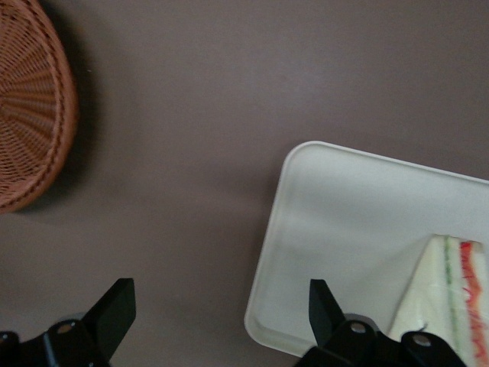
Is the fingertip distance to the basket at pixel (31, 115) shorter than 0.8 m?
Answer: yes
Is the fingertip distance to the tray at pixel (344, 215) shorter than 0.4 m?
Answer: yes
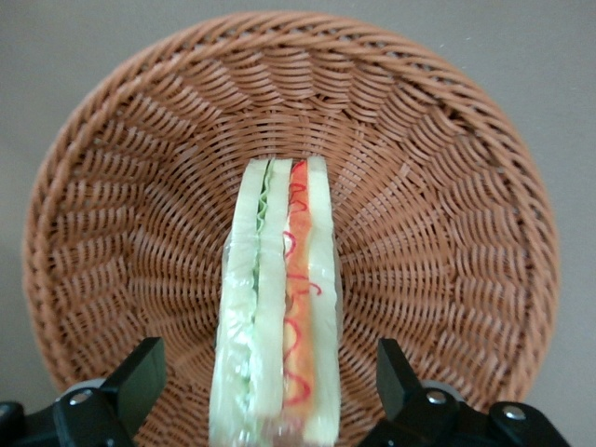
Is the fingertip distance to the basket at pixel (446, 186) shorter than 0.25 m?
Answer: yes
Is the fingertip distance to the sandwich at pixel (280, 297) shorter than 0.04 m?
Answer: yes
